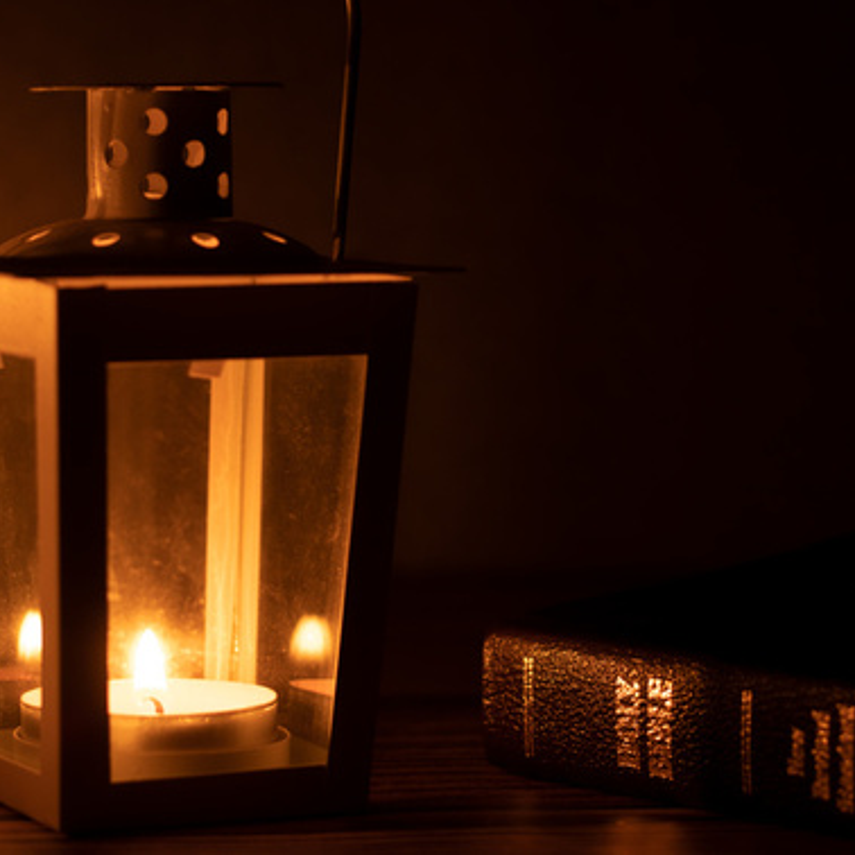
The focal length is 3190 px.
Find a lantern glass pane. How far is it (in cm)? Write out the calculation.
Pixel: (225, 559)
Edge pixels: (206, 772), (243, 360)
Size in pixels = √((243 - 206)² + (772 - 360)²) = 414 px
Real size ≈ 5.8 cm
Distance from the camera = focal length · real size / size in pixels = 3190 · 5.8 / 414 = 44.7 cm
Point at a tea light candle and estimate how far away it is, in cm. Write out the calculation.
Pixel: (179, 722)
Edge pixels: (21, 706), (286, 733)
Size in pixels = √((286 - 21)² + (733 - 706)²) = 266 px
Real size ≈ 3.7 cm
Distance from the camera = focal length · real size / size in pixels = 3190 · 3.7 / 266 = 44.4 cm
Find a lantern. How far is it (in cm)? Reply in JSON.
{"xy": [163, 473], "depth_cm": 43.9}
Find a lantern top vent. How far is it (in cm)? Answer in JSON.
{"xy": [154, 195], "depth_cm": 44.4}
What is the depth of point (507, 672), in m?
0.47
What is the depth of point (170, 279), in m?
0.43
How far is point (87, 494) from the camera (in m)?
0.43
